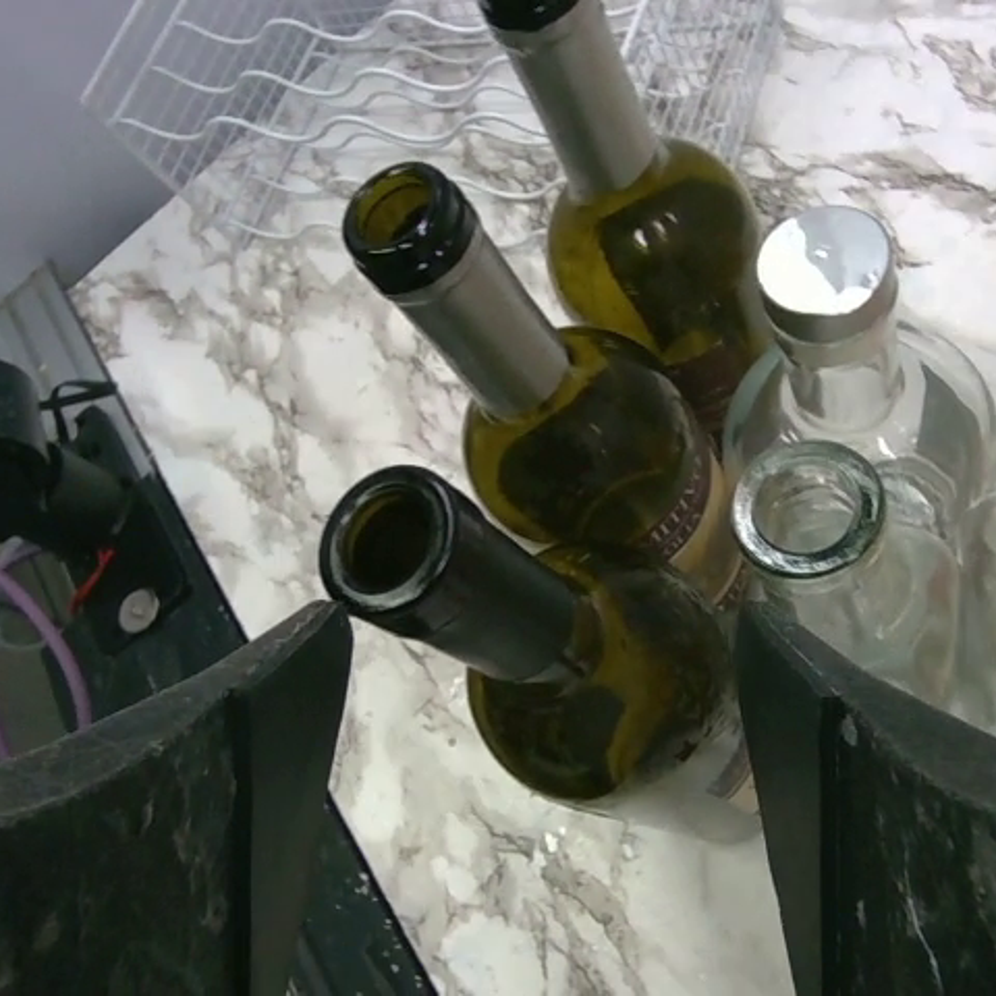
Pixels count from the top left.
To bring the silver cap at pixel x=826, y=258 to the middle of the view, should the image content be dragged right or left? left
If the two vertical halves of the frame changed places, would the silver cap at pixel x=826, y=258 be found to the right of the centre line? no
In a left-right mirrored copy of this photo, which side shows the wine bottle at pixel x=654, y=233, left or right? left
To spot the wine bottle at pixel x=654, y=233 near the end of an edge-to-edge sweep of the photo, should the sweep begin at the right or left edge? left
